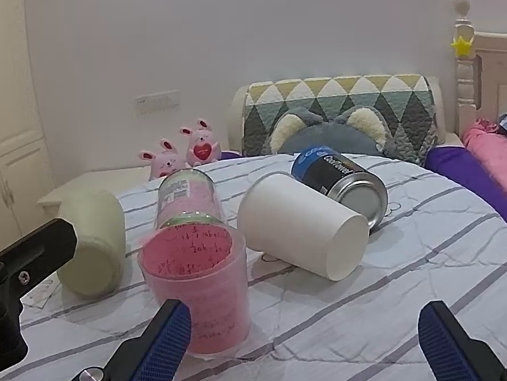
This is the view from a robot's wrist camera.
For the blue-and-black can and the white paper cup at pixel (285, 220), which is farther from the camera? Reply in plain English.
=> Farther: the blue-and-black can
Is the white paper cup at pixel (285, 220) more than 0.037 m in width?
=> yep
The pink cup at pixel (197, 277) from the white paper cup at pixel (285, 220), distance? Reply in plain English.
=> 0.095 m
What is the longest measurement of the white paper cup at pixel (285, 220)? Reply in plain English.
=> I'd say 0.102 m.
